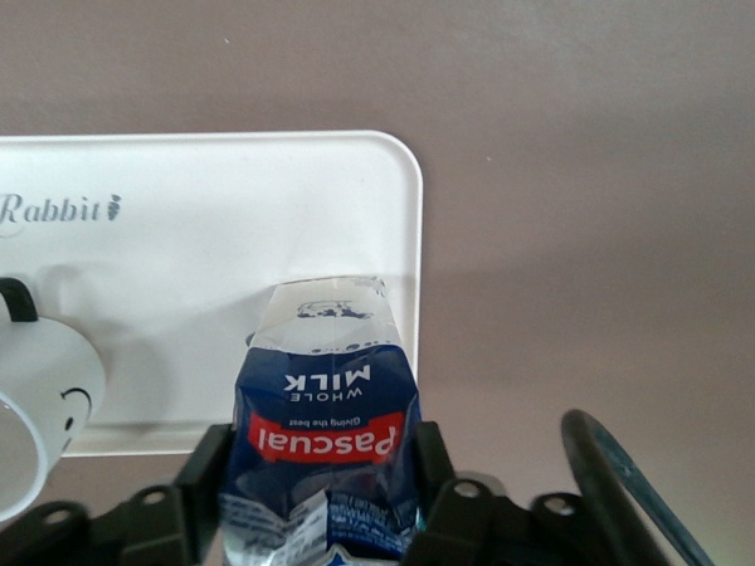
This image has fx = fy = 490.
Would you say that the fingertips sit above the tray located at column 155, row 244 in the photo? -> No.
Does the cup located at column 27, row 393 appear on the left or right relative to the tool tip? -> From the hand's current position, the cup located at column 27, row 393 is to the left.
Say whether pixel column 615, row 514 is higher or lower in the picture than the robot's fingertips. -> Pixel column 615, row 514 is lower in the picture.
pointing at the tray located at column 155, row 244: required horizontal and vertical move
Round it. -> Lining up the fingers on the tray located at column 155, row 244 means moving them 12 cm left and 6 cm up.
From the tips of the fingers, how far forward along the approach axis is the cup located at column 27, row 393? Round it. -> The cup located at column 27, row 393 lies ahead of the gripper tips, along the gripper axis, by 9 cm.
